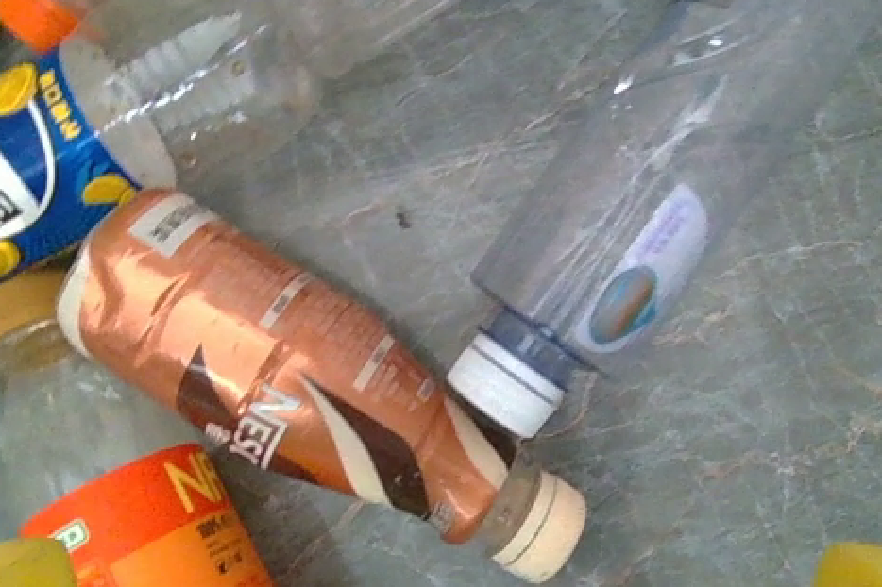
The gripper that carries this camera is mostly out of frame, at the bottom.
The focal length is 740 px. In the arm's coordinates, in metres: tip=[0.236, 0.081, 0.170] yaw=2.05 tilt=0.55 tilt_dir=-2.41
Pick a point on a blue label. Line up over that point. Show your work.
Blue label: pixel (2, 180)
Spot straight below the gripper: (505, 447)
Gap right in the image ≈ -0.144 m
Gap up in the image ≈ 0.078 m
Image right, in the arm's axes = (cos(yaw), sin(yaw)) = (cos(2.05), sin(2.05)) = (-0.461, 0.887)
Image up, in the arm's axes = (-sin(yaw), cos(yaw)) = (-0.887, -0.461)
Move = gap right × image right + gap up × image up = -0.144 × (-0.461, 0.887) + 0.078 × (-0.887, -0.461) = (-0.003, -0.164) m
Goal = tip + move = (0.236, 0.081) + (-0.003, -0.164) = (0.233, -0.083) m
Length of the move = √((-0.003)² + (-0.164)²) = 0.164 m
Lined up already (within 0.02 m)? 0.164 ≥ 0.02, so no
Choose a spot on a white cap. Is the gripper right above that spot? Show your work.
White cap: pixel (490, 374)
Spot straight below the gripper: (505, 447)
Gap right in the image ≈ -0.003 m
Gap up in the image ≈ 0.022 m
Image right, in the arm's axes = (cos(yaw), sin(yaw)) = (cos(2.05), sin(2.05)) = (-0.461, 0.887)
Image up, in the arm's axes = (-sin(yaw), cos(yaw)) = (-0.887, -0.461)
Move = gap right × image right + gap up × image up = -0.003 × (-0.461, 0.887) + 0.022 × (-0.887, -0.461) = (-0.018, -0.013) m
Goal = tip + move = (0.236, 0.081) + (-0.018, -0.013) = (0.218, 0.068) m
Length of the move = √((-0.018)² + (-0.013)²) = 0.022 m
Lined up (within 0.02 m)? 0.022 ≥ 0.02, so no
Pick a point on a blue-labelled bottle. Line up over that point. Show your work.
Blue-labelled bottle: pixel (765, 21)
Spot straight below the gripper: (505, 447)
Gap right in the image ≈ 0.073 m
Gap up in the image ≈ 0.118 m
Image right, in the arm's axes = (cos(yaw), sin(yaw)) = (cos(2.05), sin(2.05)) = (-0.461, 0.887)
Image up, in the arm's axes = (-sin(yaw), cos(yaw)) = (-0.887, -0.461)
Move = gap right × image right + gap up × image up = 0.073 × (-0.461, 0.887) + 0.118 × (-0.887, -0.461) = (-0.138, 0.010) m
Goal = tip + move = (0.236, 0.081) + (-0.138, 0.010) = (0.098, 0.091) m
Length of the move = √((-0.138)² + 0.010²) = 0.138 m
Lined up already (within 0.02 m)? 0.138 ≥ 0.02, so no
